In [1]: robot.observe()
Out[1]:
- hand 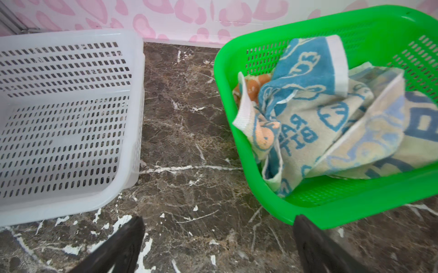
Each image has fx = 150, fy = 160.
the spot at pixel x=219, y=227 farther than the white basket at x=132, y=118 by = 3.9 cm
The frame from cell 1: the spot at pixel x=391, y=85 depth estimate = 19.7 cm
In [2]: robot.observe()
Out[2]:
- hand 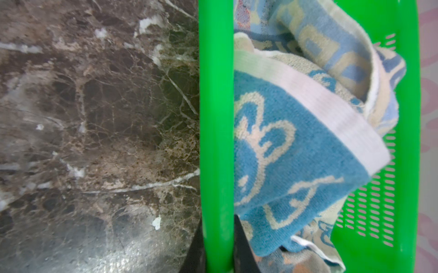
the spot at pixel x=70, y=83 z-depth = 11.8 cm
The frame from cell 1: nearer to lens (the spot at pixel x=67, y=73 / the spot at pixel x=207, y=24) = the spot at pixel x=67, y=73
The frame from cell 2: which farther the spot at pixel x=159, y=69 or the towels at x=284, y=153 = the spot at pixel x=159, y=69
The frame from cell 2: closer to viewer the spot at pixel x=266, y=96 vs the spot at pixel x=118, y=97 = the spot at pixel x=266, y=96
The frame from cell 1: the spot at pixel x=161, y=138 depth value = 29.3 cm
